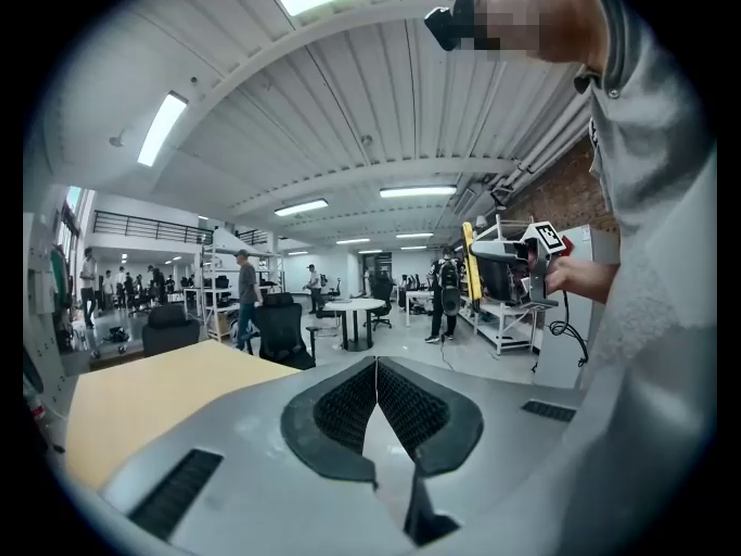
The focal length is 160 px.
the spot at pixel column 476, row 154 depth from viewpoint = 1.7 m.
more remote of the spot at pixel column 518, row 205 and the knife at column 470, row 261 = The spot at pixel column 518, row 205.
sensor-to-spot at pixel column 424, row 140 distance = 1.6 m.
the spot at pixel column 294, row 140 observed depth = 1.4 m.
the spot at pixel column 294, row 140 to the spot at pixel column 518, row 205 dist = 3.3 m.
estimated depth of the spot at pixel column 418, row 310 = 4.7 m.
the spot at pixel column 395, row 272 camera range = 5.2 m.
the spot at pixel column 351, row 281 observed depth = 5.2 m.
